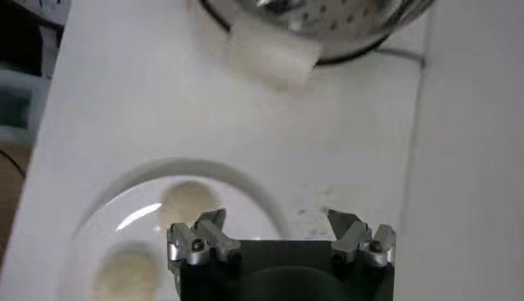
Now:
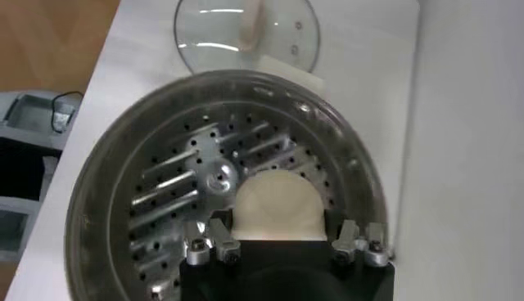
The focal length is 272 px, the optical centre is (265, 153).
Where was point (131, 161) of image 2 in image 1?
out of view
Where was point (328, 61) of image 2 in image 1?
out of view
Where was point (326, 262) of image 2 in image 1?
on the gripper
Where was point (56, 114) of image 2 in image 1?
out of view
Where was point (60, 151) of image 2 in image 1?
[60, 27]
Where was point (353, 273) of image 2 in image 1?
on the gripper
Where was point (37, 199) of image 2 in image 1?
[38, 74]
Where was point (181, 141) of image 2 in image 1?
out of view
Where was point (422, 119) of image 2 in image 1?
out of view
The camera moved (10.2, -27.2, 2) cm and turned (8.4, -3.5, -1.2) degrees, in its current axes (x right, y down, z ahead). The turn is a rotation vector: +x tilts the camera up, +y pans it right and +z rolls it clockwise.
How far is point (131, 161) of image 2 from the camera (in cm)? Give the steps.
Same point in image 1: out of view, so can't triangulate
Depth by eye ≈ 30.5 cm
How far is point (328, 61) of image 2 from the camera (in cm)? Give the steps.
Same point in image 1: out of view, so can't triangulate
Depth by eye ≈ 55.1 cm
